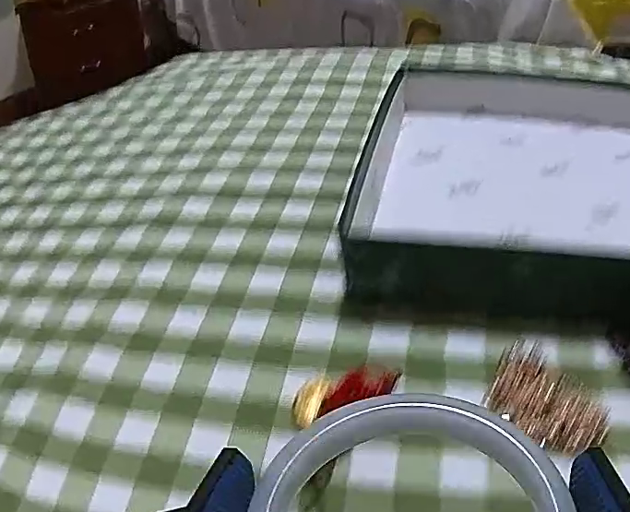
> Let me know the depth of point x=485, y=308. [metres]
About 0.22 metres
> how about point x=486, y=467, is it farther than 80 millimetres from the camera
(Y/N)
Y
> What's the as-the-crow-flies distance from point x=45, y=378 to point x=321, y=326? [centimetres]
About 12 centimetres
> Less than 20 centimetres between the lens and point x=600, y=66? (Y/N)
N
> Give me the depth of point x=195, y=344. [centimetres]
About 23 centimetres
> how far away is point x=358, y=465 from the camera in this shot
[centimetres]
About 17 centimetres
